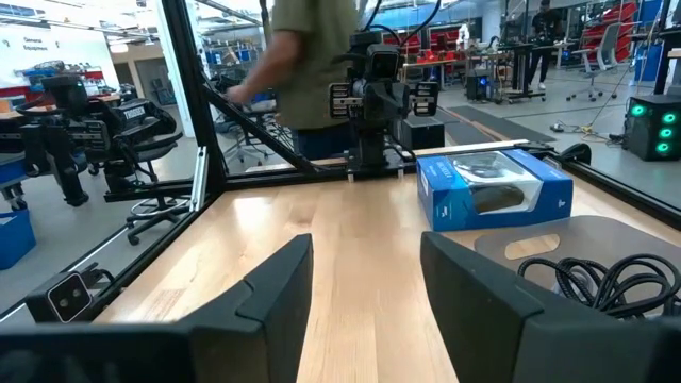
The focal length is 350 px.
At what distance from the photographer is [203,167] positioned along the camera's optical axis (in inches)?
29.12

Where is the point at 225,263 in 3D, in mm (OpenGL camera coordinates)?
(-161, -99, -482)

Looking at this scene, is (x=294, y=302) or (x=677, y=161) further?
(x=677, y=161)

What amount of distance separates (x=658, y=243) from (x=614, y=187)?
164 mm

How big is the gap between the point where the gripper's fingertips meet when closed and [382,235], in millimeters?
402

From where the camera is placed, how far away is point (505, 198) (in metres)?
0.483

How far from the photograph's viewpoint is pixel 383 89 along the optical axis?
1.790 feet

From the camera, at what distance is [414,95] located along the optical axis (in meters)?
0.587

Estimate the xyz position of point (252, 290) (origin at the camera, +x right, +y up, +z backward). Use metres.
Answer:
(-0.017, -0.019, -0.066)

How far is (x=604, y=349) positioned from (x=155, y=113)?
1.008m

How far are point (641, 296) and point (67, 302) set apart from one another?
2.011 feet

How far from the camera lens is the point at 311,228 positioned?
55.7 centimetres

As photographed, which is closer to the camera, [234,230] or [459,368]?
[459,368]

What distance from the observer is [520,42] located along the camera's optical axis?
4.901m

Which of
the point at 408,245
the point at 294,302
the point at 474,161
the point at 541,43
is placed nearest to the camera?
the point at 294,302

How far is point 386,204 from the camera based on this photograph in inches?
24.02

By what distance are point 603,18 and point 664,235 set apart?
5765mm

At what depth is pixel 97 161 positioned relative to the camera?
2.366ft

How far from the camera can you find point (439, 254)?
0.299 ft

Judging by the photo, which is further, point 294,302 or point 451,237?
point 451,237

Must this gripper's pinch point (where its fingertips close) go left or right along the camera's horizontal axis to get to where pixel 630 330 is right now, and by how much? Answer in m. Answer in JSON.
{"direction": "right", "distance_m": 0.024}

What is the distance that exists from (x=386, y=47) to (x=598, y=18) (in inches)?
225.83

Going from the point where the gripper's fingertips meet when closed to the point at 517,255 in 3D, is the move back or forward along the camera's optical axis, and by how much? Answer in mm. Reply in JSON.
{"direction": "forward", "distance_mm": 305}

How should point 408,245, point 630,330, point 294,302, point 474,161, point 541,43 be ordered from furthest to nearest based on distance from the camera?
1. point 541,43
2. point 474,161
3. point 408,245
4. point 294,302
5. point 630,330

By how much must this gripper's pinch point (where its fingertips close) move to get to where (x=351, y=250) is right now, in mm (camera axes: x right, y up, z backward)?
(5, -61, -367)

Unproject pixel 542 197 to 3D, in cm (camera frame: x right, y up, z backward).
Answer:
(27.7, -0.6, -47.0)

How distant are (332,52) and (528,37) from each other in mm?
5044
